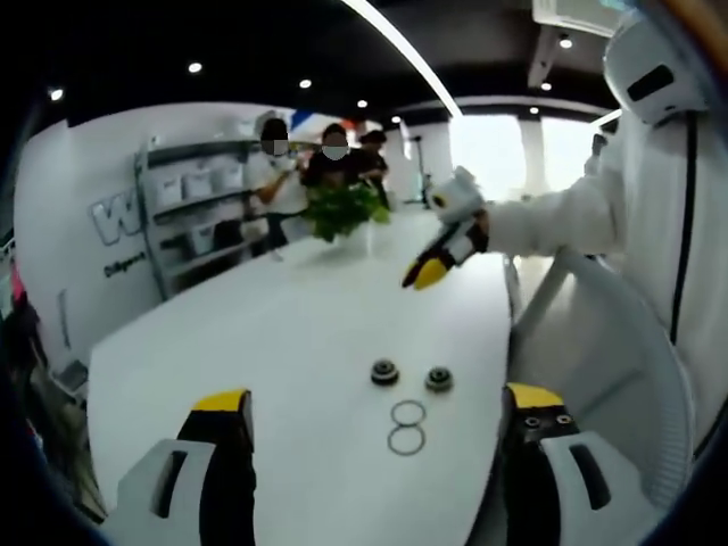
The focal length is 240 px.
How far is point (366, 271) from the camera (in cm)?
79.8
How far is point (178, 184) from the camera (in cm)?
142.1
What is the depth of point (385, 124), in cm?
464.0
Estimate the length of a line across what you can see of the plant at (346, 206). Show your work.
Actual size ≈ 28.8 cm
Edges: (309, 220), (376, 196)
Size in pixels = √((376 - 309)² + (220 - 196)²) = 71 px
